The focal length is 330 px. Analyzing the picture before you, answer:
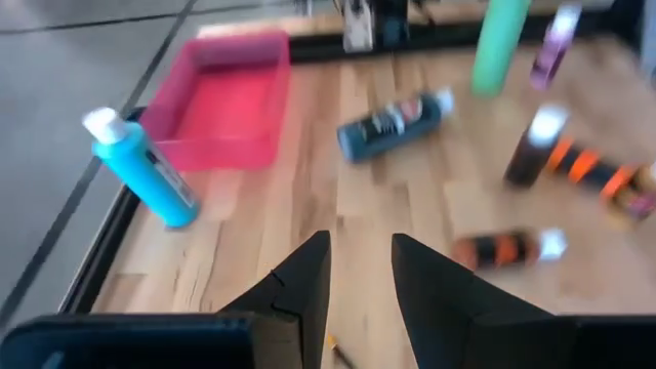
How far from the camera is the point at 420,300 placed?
80mm

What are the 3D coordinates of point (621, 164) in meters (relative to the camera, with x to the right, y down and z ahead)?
(0.353, -0.028, 0.398)

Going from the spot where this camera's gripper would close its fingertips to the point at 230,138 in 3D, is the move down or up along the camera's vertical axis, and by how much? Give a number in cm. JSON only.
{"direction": "up", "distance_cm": 7.9}

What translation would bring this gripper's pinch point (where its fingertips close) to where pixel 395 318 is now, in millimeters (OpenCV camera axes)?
(53, 109, 215)

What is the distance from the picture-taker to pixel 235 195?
441mm

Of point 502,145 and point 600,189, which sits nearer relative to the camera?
point 600,189

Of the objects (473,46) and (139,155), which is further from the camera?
(473,46)

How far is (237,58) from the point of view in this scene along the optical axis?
595 mm

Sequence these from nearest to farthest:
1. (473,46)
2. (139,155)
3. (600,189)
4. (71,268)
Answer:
(139,155), (600,189), (473,46), (71,268)

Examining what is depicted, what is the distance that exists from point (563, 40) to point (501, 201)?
0.799 feet

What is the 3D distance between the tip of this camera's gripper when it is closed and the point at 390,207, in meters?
0.299

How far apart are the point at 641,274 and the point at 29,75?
3301 millimetres

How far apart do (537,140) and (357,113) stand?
250 mm

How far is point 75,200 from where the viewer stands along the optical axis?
1.611 m

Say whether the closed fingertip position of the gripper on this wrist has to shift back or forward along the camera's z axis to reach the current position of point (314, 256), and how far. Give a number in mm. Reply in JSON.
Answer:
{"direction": "back", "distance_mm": 24}

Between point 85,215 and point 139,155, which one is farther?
point 85,215

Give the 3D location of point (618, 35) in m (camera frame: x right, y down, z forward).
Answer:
(0.468, -0.248, 0.535)

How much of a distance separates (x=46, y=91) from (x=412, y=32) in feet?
8.655

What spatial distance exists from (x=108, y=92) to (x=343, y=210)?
2324mm

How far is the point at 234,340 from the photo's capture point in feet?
0.116

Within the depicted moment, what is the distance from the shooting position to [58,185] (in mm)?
1688

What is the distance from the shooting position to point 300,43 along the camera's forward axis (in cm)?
61.7

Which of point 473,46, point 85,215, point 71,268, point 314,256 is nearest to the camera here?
point 314,256

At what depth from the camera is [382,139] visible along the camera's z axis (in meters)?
0.427

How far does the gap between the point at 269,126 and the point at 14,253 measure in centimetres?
173.0

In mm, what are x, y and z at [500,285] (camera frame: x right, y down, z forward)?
(171, 99, 332)

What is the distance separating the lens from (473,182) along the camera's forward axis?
409 mm
